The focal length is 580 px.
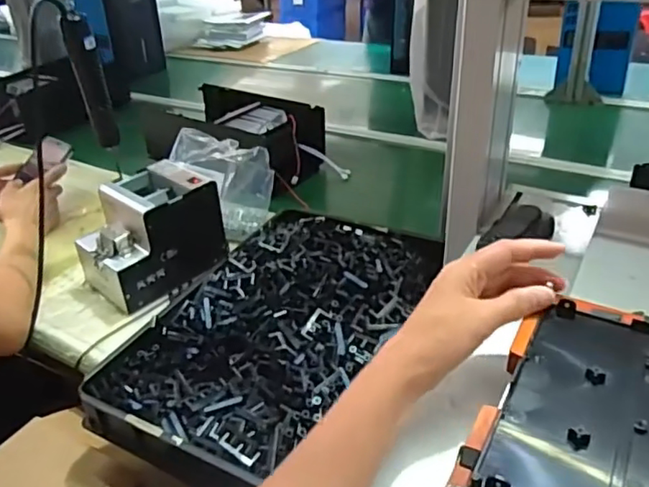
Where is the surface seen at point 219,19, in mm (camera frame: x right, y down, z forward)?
(-436, -927, 2327)

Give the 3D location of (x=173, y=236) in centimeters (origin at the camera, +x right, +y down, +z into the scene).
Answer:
(-22.0, -1.2, 82.8)

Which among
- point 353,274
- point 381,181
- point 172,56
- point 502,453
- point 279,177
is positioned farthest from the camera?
point 172,56

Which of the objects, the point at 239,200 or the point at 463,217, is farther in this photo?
the point at 239,200

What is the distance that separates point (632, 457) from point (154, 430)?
40.9 cm

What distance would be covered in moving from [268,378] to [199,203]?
1.008 ft

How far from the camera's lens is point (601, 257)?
1.843 ft

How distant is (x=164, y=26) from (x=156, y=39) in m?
0.06

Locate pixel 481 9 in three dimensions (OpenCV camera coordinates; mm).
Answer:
(146, -219, 538)

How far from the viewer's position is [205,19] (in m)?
2.26

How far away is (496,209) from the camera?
2.339 ft

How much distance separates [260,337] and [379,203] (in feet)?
4.04

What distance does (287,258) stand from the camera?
0.78 metres

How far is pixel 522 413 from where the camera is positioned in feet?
1.21

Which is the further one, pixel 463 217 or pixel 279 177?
pixel 279 177

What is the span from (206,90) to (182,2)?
41.62 inches

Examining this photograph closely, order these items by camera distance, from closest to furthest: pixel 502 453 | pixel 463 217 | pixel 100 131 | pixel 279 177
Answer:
pixel 502 453, pixel 463 217, pixel 100 131, pixel 279 177

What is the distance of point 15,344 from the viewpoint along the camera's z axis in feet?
2.60

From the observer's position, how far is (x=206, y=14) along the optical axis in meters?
2.27

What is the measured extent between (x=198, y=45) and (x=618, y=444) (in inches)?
83.96

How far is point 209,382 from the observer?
26.68 inches

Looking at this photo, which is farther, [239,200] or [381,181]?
[381,181]

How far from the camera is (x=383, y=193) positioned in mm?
1858
